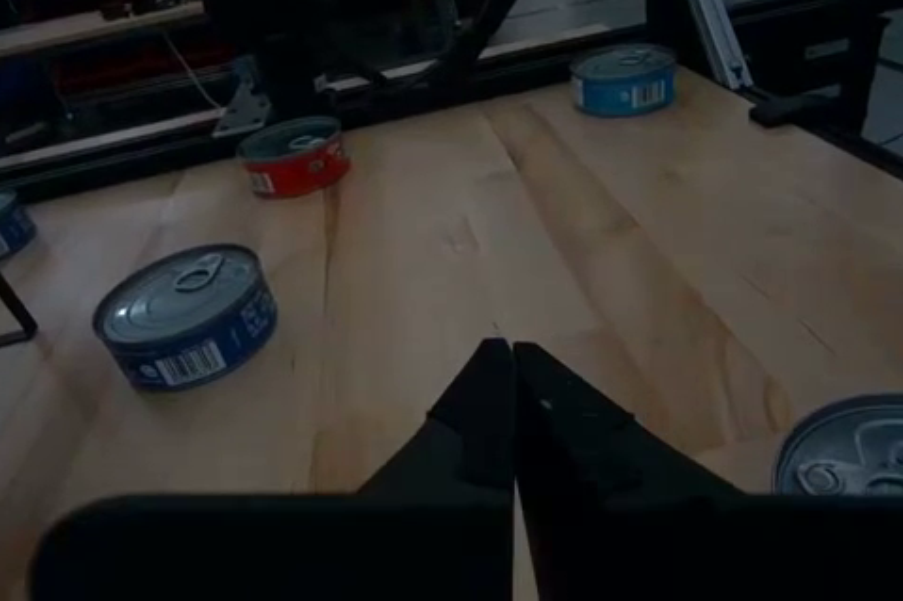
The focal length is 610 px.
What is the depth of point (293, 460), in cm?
24.9
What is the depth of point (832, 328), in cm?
25.9
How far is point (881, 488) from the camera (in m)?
0.166
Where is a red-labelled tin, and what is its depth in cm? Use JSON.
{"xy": [293, 155], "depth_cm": 45.6}
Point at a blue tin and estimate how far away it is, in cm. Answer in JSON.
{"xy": [187, 317], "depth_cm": 29.4}
